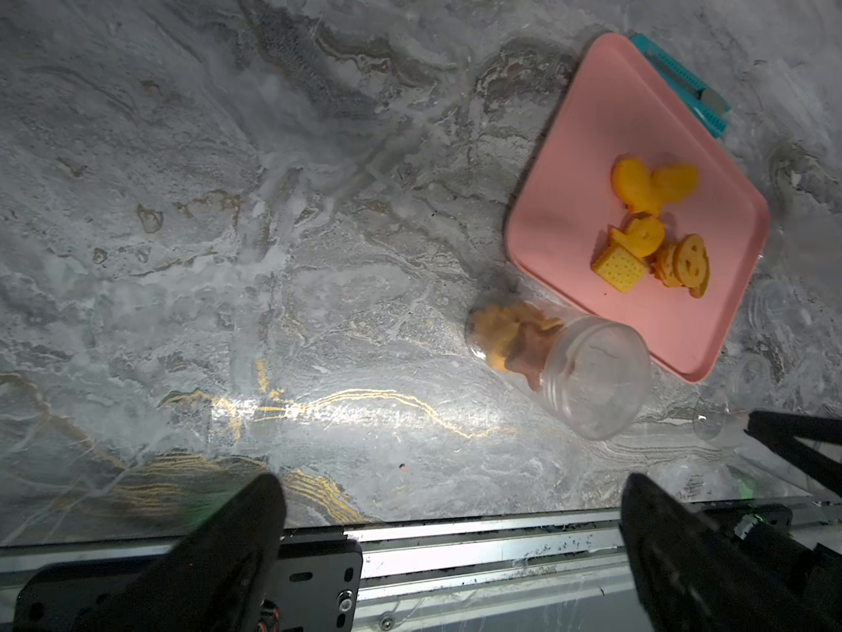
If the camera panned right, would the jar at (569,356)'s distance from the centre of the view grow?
No
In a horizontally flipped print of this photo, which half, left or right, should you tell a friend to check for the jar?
Left
